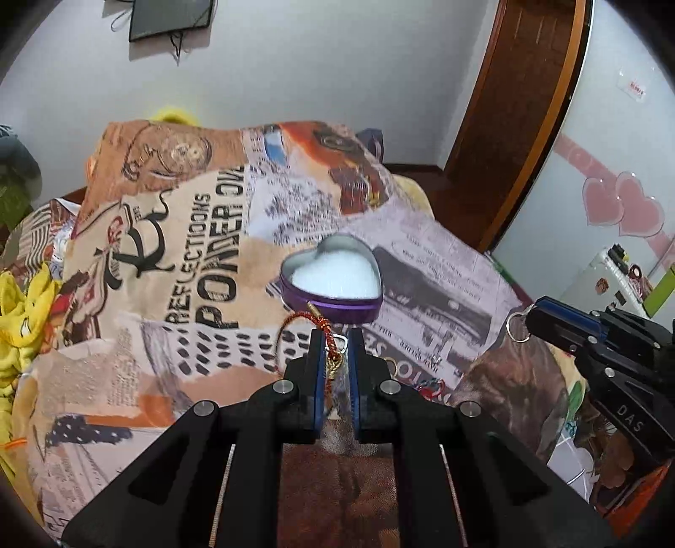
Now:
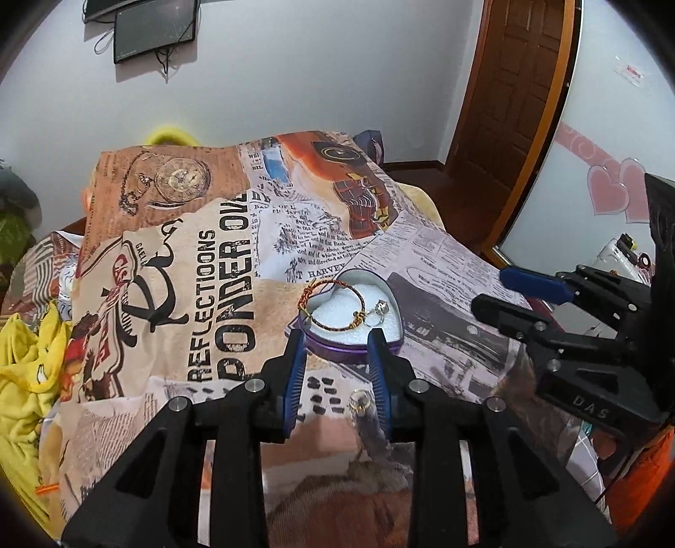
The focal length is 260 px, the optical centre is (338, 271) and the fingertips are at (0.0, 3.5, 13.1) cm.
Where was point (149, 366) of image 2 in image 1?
[129, 307]
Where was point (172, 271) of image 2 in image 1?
[165, 225]
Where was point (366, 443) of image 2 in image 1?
[336, 402]
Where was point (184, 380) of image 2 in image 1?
[161, 320]
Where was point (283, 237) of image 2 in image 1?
[275, 204]
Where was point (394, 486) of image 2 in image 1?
[363, 450]
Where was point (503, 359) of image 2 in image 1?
[483, 336]
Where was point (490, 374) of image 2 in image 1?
[470, 348]
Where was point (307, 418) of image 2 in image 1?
[278, 369]
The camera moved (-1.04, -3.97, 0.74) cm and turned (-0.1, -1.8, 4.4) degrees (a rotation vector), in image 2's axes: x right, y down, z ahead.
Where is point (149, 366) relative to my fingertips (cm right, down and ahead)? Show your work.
In image 1: (129, 307)
Lens distortion: too large to triangulate
Estimated depth ≈ 17.9 cm
Right of the camera ≈ -17.3 cm
Down from the camera ≈ 8.6 cm
From the fingertips = (right, down, depth) - fingertips = (-17.3, 8.6, 17.9) - (0.0, 3.5, 13.1) = (-17.3, 5.1, 4.8) cm
Would the fingertips close on that exact spot? no
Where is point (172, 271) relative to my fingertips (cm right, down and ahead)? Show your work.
In image 1: (165, 225)
Lens distortion: too large to triangulate
Estimated depth ≈ 25.9 cm
Right of the camera ≈ -19.4 cm
Down from the camera ≈ 0.0 cm
From the fingertips = (right, down, depth) - fingertips = (-19.4, 0.0, 25.9) - (0.0, 3.5, 13.1) = (-19.4, -3.5, 12.8) cm
Would the fingertips close on that exact spot? no
